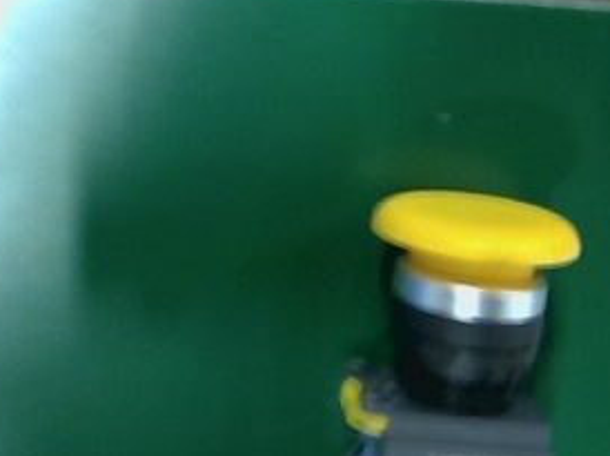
Quick question, how long is the yellow button?
a: 0.04 meters b: 0.07 meters c: 0.11 meters d: 0.03 meters
a: 0.04 meters
Compute the depth of the yellow button in camera coordinates.
a: 0.11 meters b: 0.06 meters c: 0.22 meters
c: 0.22 meters
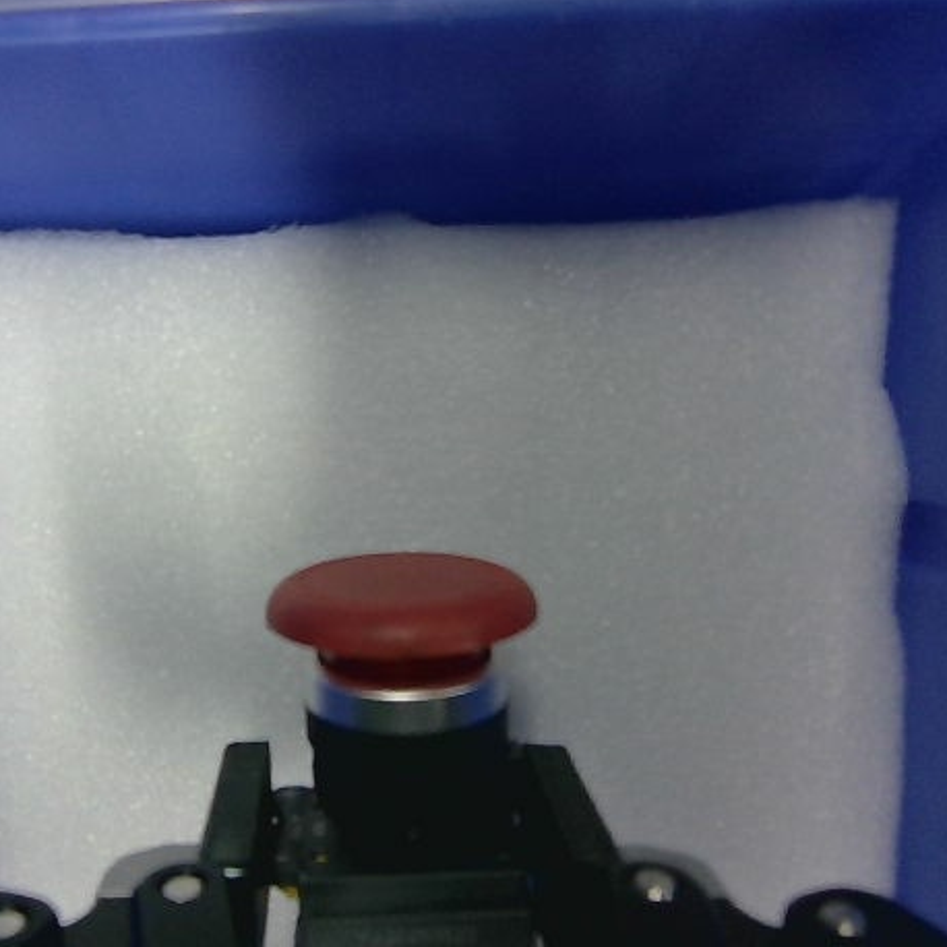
Quick question, how long is the red button?
a: 0.07 meters b: 0.02 meters c: 0.01 meters d: 0.04 meters
d: 0.04 meters
Compute the depth of the white foam in camera coordinates.
a: 0.12 meters b: 0.32 meters c: 0.20 meters
c: 0.20 meters
